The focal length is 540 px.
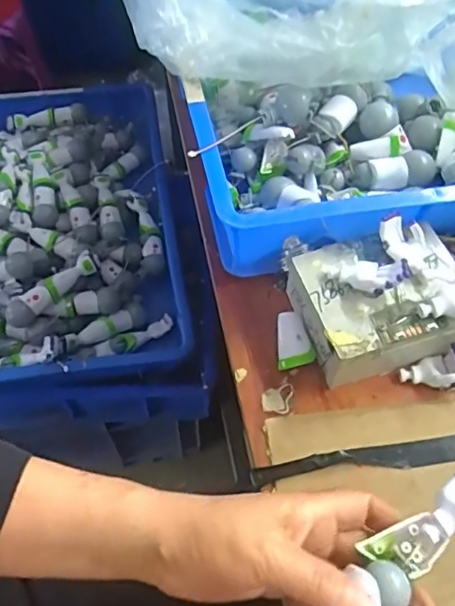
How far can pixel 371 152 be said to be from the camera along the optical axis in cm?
49.3

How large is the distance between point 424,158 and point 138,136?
60.3cm

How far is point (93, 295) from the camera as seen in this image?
0.74 m

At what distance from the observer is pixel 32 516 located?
0.975ft

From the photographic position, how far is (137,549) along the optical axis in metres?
0.30

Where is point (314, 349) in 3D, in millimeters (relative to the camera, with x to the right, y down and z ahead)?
(67, 35, 417)

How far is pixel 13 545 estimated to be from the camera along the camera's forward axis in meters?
0.30

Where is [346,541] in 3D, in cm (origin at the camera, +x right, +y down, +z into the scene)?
(6.8, 13.5, 31.9)

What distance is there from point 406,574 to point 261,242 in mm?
254

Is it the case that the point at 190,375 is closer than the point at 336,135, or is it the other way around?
the point at 336,135

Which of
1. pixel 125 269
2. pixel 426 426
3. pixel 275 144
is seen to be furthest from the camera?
pixel 125 269

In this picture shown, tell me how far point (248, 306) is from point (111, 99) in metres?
0.66

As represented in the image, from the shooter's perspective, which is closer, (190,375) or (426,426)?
(426,426)

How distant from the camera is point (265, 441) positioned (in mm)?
397

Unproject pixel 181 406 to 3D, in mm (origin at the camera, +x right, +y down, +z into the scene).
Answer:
(-66, 147, 791)

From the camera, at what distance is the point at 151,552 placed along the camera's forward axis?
298mm

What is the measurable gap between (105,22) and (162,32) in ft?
3.72

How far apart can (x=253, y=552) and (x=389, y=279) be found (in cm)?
20.7

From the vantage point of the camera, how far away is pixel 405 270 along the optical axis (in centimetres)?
38.7

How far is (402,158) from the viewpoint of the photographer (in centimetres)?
48.3

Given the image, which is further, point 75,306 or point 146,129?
point 146,129

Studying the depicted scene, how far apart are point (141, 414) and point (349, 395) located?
1.522ft

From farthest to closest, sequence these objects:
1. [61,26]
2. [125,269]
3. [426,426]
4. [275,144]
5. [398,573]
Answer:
[61,26]
[125,269]
[275,144]
[426,426]
[398,573]
